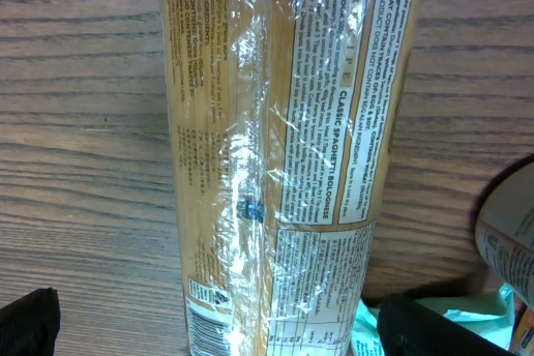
(1) distance from camera to the pale green packet?
Solution: about 16.6 cm
(2) What lateral correction lines the TCP up with the pale green packet?
Solution: right by 13.1 cm
(3) Teleop check: in the wrist view, should I jog up or down to line up with the pale green packet, and how far?
Solution: down by 5.6 cm
